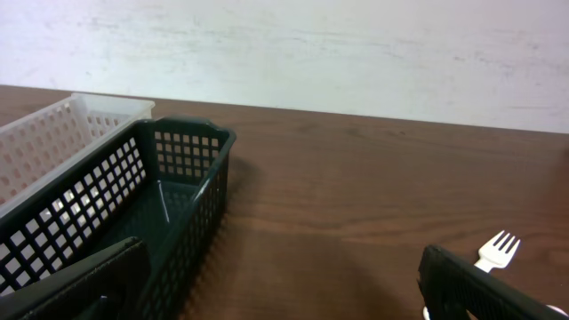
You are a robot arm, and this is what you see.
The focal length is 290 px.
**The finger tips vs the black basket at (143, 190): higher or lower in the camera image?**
lower

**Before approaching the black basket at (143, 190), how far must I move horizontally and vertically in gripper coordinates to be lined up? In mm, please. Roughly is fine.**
177 left; 117 down

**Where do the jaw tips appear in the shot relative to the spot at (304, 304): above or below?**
above

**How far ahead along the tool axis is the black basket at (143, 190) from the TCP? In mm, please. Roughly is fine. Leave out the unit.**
242

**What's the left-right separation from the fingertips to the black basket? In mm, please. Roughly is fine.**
177 left

